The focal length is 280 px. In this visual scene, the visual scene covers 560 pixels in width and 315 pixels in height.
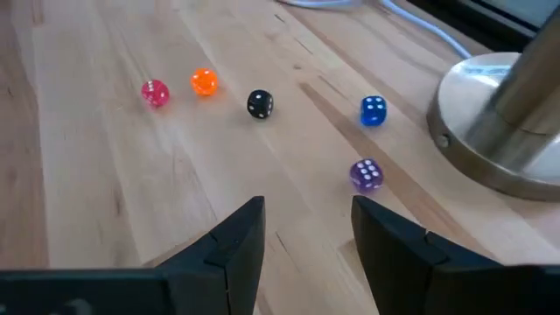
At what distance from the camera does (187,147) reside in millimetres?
191

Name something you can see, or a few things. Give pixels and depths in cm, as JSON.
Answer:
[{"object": "purple die", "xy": [366, 175], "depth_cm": 15.2}, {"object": "black die", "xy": [259, 104], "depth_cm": 18.9}, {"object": "orange die", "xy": [204, 82], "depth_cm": 20.7}, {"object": "blue die", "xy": [373, 110], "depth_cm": 17.8}, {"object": "pink die", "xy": [155, 93], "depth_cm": 20.6}, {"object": "metal stand", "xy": [499, 122], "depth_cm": 15.7}]

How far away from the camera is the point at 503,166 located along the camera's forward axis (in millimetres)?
148

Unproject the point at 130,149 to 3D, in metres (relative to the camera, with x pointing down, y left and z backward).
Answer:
(-0.006, 0.107, -0.194)

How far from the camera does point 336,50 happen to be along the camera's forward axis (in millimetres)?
234

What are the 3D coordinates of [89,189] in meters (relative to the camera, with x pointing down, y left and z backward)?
(0.020, 0.125, -0.179)

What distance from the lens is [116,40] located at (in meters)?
0.271

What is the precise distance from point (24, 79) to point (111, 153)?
143mm

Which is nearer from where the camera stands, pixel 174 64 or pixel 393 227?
pixel 393 227

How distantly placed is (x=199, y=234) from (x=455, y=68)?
190 mm

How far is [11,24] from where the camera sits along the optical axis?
30.5cm

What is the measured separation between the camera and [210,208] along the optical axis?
0.539 ft

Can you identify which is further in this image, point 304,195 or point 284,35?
point 284,35

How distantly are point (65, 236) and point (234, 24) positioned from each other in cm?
21.7

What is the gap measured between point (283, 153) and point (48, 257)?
5.68 inches

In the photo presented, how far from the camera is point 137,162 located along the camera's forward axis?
0.615ft

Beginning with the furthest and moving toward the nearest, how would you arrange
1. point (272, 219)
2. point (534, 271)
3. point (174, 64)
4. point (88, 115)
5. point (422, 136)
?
1. point (174, 64)
2. point (88, 115)
3. point (422, 136)
4. point (272, 219)
5. point (534, 271)

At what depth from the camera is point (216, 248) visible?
0.215 feet
